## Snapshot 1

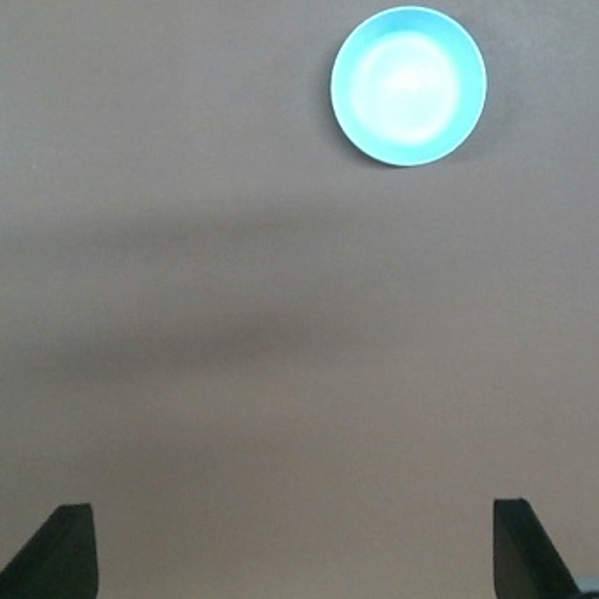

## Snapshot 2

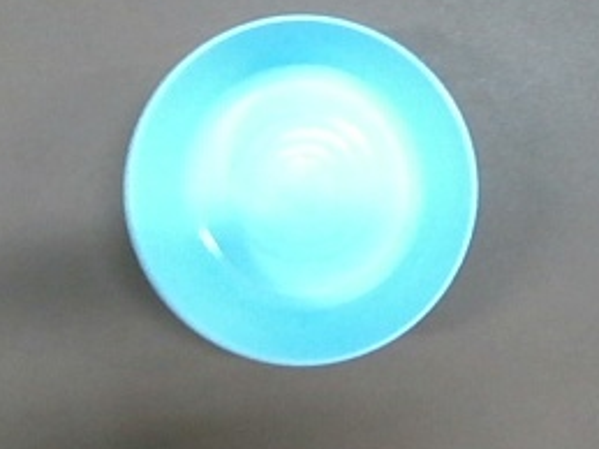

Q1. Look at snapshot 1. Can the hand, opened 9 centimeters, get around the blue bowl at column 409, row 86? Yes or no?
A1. No

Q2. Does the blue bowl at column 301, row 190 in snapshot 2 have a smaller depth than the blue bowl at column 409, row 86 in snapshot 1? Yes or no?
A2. Yes

